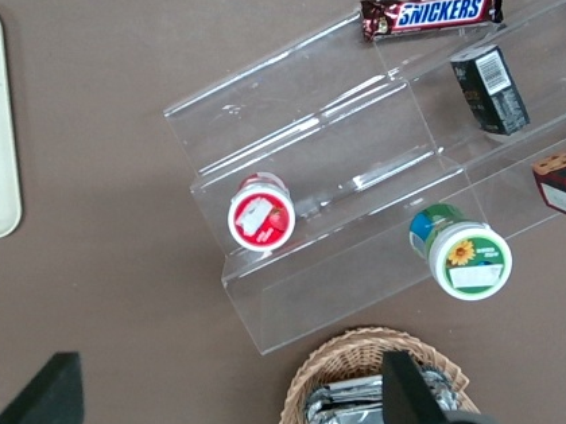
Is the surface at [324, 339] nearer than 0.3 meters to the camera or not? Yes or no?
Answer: no
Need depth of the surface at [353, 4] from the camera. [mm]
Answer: about 537 millimeters
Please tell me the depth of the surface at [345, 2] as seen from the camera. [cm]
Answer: about 53.7 centimeters
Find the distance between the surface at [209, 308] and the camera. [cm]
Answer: about 61.8 centimeters
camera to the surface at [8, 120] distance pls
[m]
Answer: about 0.559 meters
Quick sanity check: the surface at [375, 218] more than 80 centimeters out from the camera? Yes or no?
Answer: no
